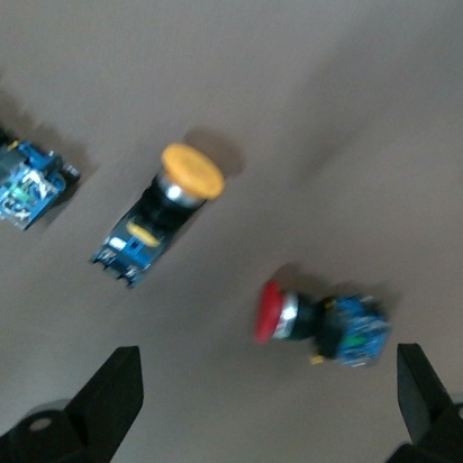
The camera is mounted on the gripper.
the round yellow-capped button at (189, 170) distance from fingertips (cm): 10.7
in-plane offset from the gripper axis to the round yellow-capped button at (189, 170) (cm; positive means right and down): [-4.5, -6.5]
